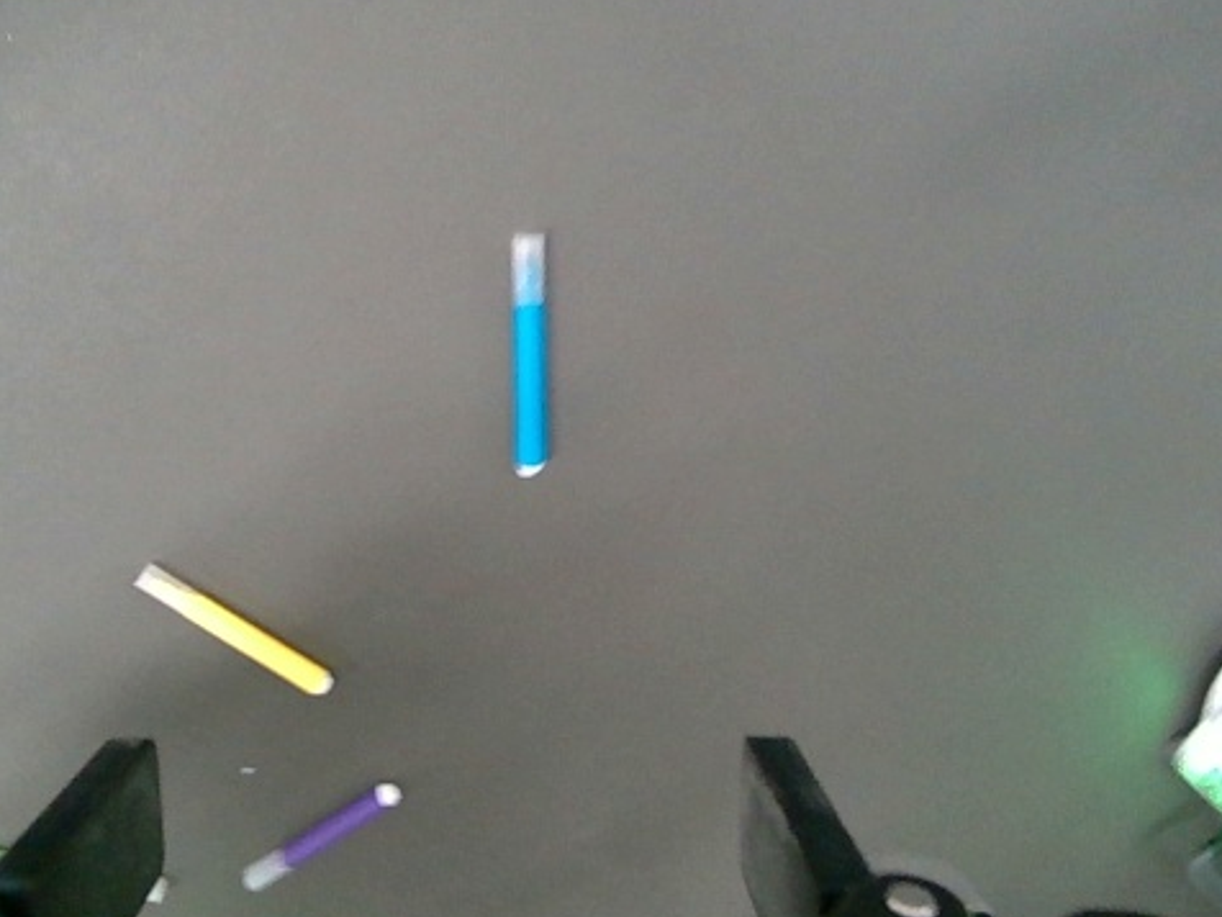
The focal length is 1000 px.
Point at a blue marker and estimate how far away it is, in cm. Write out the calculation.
Pixel: (527, 245)
Endpoints: (528, 234), (531, 476)
Size in the image = √((531 - 528)² + (476 - 234)²) = 242 px
Real size ≈ 13.4 cm
Depth = focal length · real size / size in the image = 1000 · 13.4 / 242 = 55.4 cm
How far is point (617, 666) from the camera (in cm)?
61.3
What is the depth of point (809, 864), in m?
0.114
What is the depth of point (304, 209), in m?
0.504
